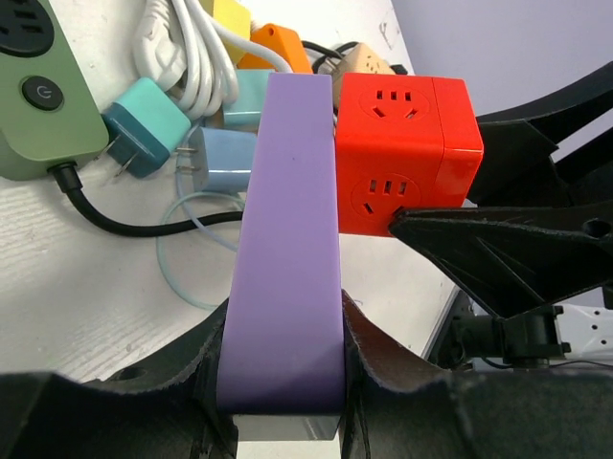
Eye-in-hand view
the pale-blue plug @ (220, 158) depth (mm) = 248
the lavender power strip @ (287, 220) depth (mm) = 120
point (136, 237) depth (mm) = 222
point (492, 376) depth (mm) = 34
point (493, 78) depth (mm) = 687
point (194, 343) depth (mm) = 91
